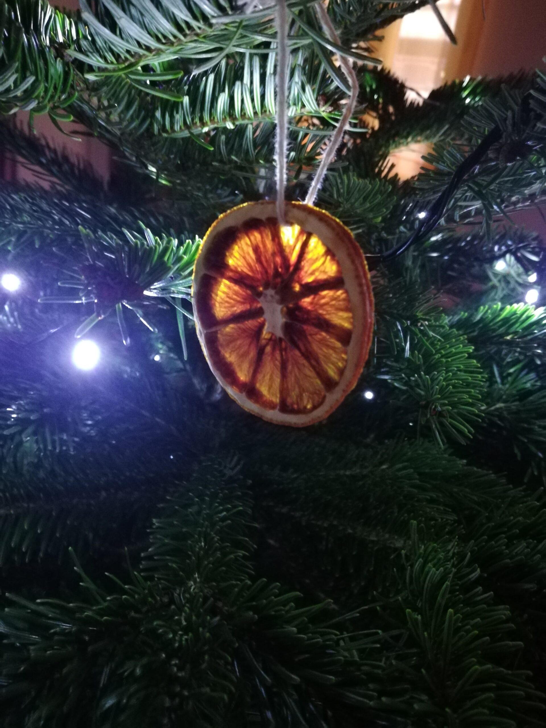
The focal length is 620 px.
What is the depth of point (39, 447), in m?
0.22
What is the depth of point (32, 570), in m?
0.21
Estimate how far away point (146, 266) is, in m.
0.19
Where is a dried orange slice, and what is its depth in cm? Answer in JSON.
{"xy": [282, 311], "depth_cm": 18.5}
